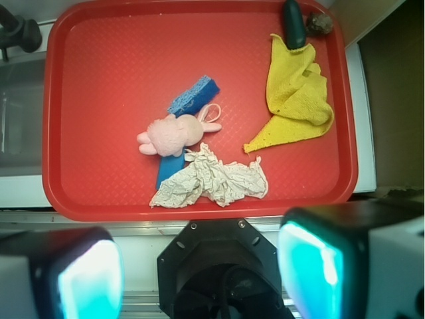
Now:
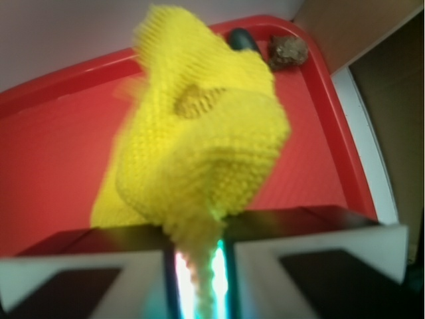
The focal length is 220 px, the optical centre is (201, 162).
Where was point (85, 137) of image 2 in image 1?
[170, 44]
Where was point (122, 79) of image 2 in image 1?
[203, 13]
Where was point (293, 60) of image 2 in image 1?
[321, 29]
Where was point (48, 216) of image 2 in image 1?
[130, 88]
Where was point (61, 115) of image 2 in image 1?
[156, 26]
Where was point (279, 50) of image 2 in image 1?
[314, 20]
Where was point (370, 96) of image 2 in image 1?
[370, 71]
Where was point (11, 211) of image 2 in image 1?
[104, 78]
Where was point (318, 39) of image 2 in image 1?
[341, 21]
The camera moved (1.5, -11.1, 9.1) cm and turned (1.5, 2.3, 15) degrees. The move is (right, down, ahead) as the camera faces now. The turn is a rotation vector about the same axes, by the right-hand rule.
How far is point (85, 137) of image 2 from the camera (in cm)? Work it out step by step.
Same point in image 1: (170, 44)
Lens distortion: small
Corrected for the turn = (170, 44) rotated by (-1.5, -2.3, -15) degrees = (133, 63)
Disparity in y = 63 - 137 = -74 px
Pixels from centre = 63 - 162 = -99 px
Depth = (focal length * move down - pixels from centre * move ahead) / disparity = (220 * (-11.1) - (-99) * 9.1) / (-74) = (-2442 - (-900.9)) / (-74) = -1541.1 / (-74) = 20.8 cm
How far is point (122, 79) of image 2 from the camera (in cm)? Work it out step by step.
Same point in image 1: (203, 13)
Lens distortion: too large to triangulate
Estimated depth: about 20.7 cm
